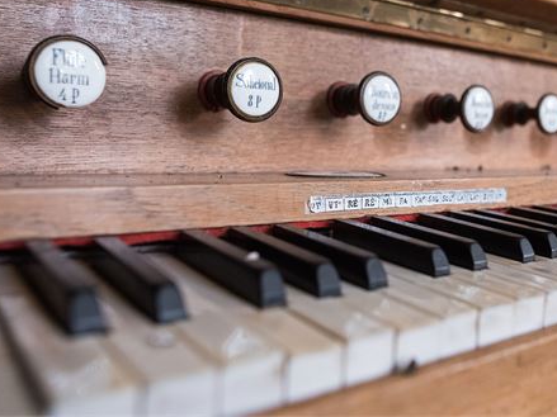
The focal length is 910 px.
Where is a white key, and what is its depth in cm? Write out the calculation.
Pixel: (270, 326)
Endpoints: (154, 255), (341, 384)
Span in the image = √((341 − 154)² + (384 − 255)²) = 227 px
Actual span ≈ 10.9 cm
Depth = focal length × actual span ÷ span in the image = 910 × 10.9 ÷ 227 = 43.7 cm
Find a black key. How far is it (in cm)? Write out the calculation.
Pixel: (339, 256)
Endpoints: (274, 226), (387, 280)
Span in the image = √((387 − 274)² + (280 − 226)²) = 125 px
Actual span ≈ 7.2 cm
Depth = focal length × actual span ÷ span in the image = 910 × 7.2 ÷ 125 = 52.4 cm
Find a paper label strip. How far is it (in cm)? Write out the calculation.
Pixel: (402, 200)
Endpoints: (306, 208), (504, 195)
Span in the image = √((504 − 306)² + (208 − 195)²) = 198 px
Actual span ≈ 14.6 cm
Depth = focal length × actual span ÷ span in the image = 910 × 14.6 ÷ 198 = 67.1 cm
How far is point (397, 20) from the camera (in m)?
0.80
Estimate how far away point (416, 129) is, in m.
0.83
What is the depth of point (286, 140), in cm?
72.9
